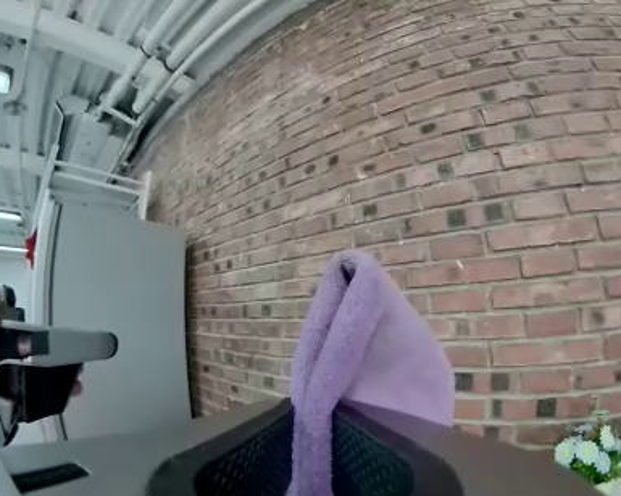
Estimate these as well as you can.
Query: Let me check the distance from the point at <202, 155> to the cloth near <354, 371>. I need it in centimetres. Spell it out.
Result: One hundred thirty centimetres.
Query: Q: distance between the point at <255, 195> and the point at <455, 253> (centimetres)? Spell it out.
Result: Sixty-six centimetres.
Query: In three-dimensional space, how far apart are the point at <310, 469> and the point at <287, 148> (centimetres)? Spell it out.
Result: Eighty-five centimetres.
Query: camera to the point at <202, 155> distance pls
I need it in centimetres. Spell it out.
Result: One hundred fifteen centimetres.
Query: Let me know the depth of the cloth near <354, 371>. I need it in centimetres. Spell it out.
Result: Nine centimetres.
